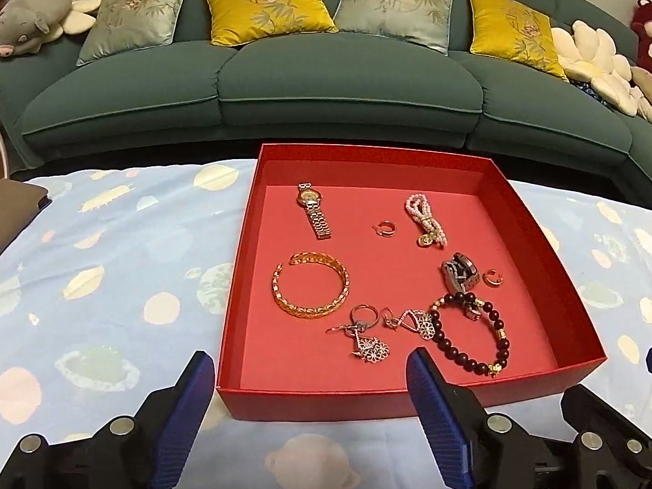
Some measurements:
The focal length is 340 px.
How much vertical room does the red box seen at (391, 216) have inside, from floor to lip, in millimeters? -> 47
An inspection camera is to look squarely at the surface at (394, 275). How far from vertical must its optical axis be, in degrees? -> 1
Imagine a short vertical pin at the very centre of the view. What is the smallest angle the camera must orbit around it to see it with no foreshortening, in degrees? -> 44
